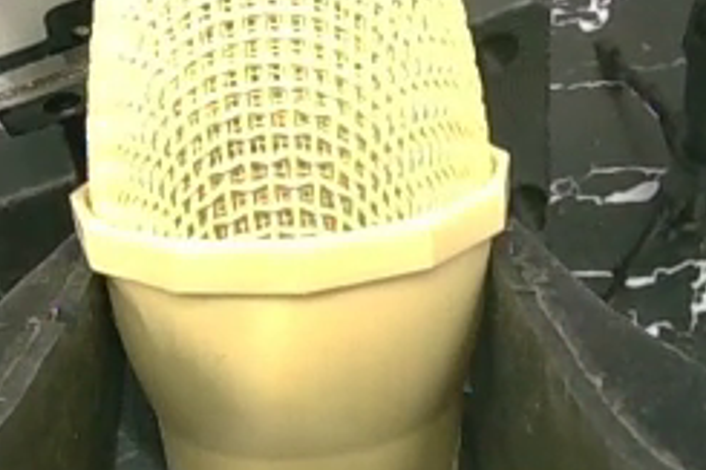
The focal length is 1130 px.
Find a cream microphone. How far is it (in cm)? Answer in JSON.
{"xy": [292, 209], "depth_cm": 11.3}
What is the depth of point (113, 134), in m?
0.118
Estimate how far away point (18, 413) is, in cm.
8.6
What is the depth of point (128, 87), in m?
0.116
